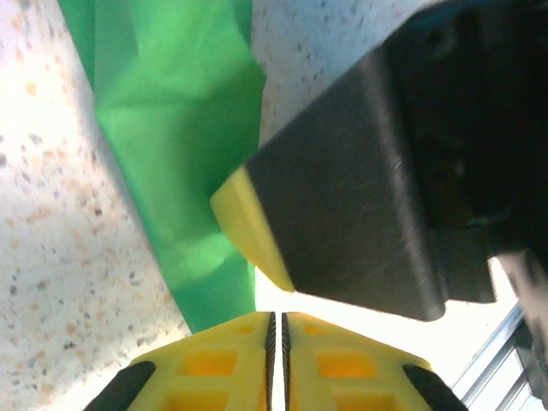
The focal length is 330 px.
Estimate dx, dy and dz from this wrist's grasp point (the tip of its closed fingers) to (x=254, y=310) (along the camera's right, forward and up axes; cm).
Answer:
(-0.8, 2.9, -0.4)

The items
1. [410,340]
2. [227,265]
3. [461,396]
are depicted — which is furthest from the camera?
[461,396]

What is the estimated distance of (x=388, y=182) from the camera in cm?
6.3

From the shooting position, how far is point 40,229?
0.305 ft

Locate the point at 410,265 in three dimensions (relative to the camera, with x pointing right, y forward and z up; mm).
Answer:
(28, 68, -12)

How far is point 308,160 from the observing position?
2.67 inches

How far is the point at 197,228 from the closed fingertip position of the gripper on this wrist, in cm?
4.1

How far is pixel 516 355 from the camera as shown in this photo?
20.0cm

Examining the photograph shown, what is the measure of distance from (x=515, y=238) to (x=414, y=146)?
26 millimetres

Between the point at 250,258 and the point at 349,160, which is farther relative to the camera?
the point at 250,258

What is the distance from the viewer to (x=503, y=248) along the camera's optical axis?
0.216 feet

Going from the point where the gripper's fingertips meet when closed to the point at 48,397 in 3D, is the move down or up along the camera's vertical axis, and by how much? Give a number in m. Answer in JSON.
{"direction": "down", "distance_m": 0.022}

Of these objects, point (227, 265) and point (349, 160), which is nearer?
point (349, 160)

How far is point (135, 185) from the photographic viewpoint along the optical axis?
9.8cm

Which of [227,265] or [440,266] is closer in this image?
[440,266]

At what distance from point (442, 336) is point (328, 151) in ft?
0.493

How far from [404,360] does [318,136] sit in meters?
0.046

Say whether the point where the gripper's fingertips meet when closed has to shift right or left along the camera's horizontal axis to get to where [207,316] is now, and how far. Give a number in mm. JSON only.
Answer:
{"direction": "left", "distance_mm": 24}

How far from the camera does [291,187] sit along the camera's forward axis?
72mm

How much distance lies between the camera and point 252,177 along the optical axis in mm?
75

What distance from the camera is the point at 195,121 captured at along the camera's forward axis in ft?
0.345

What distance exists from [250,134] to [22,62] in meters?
0.067

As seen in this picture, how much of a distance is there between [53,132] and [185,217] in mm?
44

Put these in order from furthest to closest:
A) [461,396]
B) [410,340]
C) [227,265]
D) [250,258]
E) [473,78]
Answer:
[461,396]
[410,340]
[227,265]
[250,258]
[473,78]

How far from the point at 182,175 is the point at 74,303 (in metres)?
0.049

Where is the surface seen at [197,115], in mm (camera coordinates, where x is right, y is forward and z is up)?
(-24, 105, 28)

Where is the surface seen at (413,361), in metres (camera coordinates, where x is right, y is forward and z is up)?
(0.027, 0.063, -0.030)
